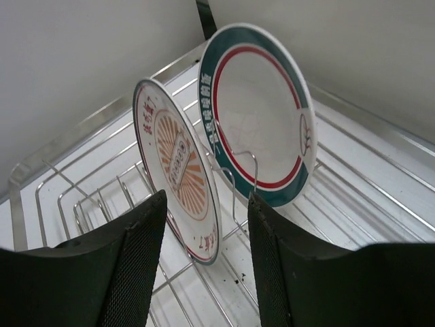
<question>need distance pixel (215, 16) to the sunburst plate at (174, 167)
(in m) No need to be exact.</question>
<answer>I'd say 0.40 m.</answer>
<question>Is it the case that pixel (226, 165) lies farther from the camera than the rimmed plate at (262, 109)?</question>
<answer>Yes.</answer>
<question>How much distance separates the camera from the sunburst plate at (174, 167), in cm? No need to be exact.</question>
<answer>27 cm from the camera.</answer>
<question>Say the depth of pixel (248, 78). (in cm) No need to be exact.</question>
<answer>Roughly 25 cm.</answer>
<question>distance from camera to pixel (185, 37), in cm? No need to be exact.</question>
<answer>Around 56 cm.</answer>
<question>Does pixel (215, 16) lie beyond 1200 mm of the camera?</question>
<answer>No.</answer>
